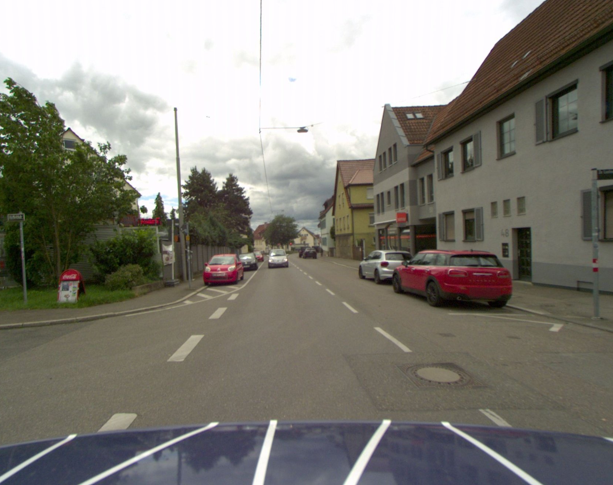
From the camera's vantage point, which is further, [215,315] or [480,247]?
[480,247]

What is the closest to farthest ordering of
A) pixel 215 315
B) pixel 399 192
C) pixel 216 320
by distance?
1. pixel 216 320
2. pixel 215 315
3. pixel 399 192

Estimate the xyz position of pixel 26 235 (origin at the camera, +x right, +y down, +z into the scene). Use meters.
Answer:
(-9.27, -0.23, 10.17)

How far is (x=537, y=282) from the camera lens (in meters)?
12.0

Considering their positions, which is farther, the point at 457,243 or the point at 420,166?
the point at 420,166

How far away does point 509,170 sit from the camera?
13.2 m

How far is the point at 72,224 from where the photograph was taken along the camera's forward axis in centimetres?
1123

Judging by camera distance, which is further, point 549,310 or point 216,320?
point 549,310

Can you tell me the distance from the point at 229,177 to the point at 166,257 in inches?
1320

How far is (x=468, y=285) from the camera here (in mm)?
8196

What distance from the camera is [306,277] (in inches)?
695

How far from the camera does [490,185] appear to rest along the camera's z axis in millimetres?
14252

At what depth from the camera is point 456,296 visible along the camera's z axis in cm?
813

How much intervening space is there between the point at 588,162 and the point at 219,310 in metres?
11.1

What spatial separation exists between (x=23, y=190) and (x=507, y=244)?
17024mm

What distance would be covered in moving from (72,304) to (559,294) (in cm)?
1448

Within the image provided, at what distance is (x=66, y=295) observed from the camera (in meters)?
9.25

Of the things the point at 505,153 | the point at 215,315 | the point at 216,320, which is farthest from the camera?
the point at 505,153

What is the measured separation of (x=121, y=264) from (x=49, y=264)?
2.60 meters

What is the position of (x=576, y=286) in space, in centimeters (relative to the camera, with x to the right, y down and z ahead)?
(777, 132, 1058)

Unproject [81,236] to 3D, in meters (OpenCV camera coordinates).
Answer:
(-9.67, -0.24, 13.46)

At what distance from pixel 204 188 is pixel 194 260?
86.7 ft

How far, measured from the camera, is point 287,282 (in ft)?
50.4
